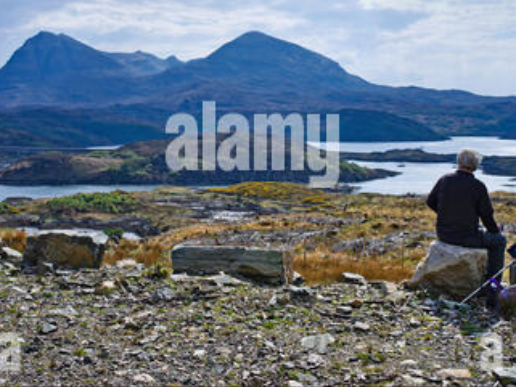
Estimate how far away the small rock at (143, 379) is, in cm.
713.1
